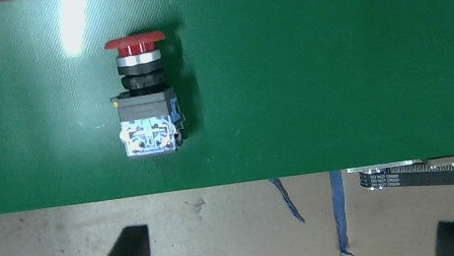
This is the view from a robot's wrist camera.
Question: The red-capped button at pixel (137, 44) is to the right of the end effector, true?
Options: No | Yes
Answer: No

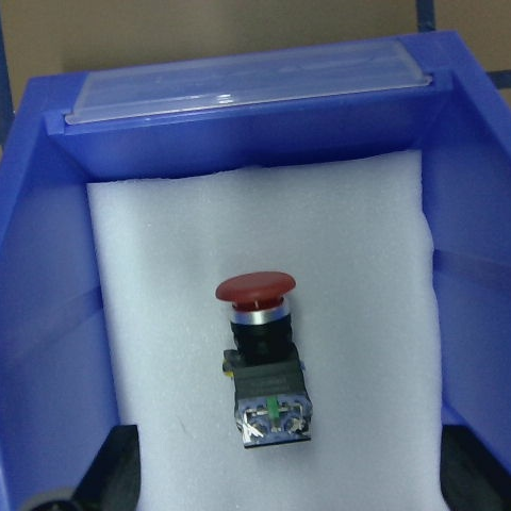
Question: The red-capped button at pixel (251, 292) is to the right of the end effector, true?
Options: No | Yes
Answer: No

